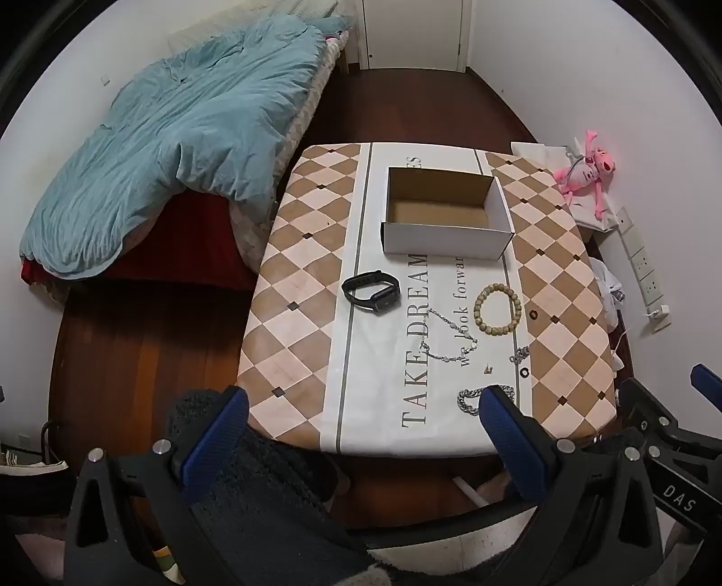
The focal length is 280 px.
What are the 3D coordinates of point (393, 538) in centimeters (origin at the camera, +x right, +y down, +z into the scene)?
(4.0, 30.7, 26.9)

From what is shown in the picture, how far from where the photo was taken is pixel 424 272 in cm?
39.0

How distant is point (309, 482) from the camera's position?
1.046 ft

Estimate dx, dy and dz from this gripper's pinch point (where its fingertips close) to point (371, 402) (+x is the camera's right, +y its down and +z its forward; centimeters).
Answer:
(1.0, 8.1, 19.3)

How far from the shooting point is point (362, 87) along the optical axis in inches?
61.72

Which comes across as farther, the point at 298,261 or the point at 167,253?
the point at 167,253

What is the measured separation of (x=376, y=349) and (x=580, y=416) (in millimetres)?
318

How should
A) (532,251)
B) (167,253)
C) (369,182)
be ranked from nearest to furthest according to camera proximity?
1. (532,251)
2. (369,182)
3. (167,253)

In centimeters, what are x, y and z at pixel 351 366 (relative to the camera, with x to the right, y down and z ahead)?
(-1.4, 7.5, 34.4)

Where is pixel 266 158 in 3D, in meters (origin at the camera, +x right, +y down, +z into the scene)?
(-0.182, -0.278, 0.443)

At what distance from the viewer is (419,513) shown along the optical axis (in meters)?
0.599

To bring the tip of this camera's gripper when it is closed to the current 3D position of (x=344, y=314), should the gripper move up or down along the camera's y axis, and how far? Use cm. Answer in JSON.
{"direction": "up", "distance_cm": 2.5}

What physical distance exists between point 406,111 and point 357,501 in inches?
74.37

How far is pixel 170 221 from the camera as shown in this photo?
499 millimetres

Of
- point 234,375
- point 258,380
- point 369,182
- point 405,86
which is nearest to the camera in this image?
point 258,380

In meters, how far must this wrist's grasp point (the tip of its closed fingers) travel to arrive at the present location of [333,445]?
0.223

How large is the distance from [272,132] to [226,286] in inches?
16.26

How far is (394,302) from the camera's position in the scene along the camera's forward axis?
0.366m

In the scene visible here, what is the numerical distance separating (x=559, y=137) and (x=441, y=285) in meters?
1.234

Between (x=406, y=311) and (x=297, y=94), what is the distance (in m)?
0.641

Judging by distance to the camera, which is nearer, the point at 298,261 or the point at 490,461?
the point at 298,261

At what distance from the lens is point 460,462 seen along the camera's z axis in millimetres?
649

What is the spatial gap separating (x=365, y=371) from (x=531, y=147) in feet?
3.732

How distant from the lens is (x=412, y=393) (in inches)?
12.78

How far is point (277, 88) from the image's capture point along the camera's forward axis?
1.650 ft

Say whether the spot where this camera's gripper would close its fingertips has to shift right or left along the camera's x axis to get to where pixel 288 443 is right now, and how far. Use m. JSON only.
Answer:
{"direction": "left", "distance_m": 0.093}

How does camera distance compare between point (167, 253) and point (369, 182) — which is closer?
point (369, 182)
